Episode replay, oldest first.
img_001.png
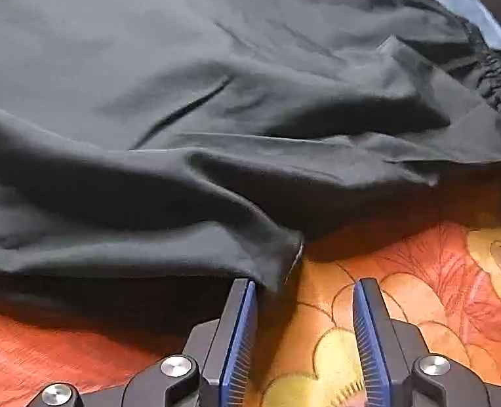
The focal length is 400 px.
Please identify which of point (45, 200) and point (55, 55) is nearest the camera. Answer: Point (45, 200).
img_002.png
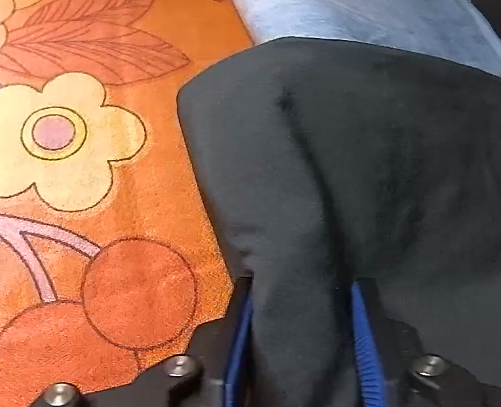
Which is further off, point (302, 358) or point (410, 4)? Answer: Point (410, 4).
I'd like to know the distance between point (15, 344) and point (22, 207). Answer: 1.8 in.
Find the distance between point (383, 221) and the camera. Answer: 5.3 in.
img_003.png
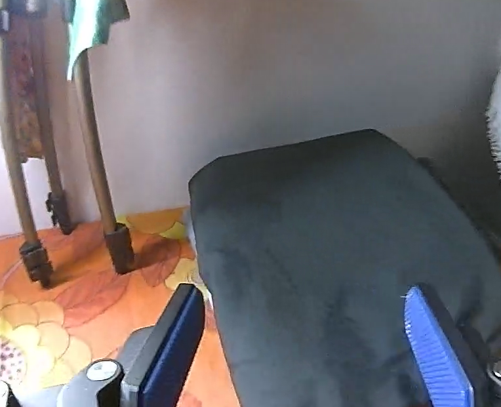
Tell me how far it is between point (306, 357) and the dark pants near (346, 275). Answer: 3.4 in.
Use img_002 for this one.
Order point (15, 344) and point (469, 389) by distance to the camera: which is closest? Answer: Point (469, 389).
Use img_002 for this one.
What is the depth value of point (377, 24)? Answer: 9.4 in.
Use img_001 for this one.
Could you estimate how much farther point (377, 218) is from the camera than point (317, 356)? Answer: 2.1 in.
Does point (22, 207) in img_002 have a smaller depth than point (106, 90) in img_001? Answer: Yes.
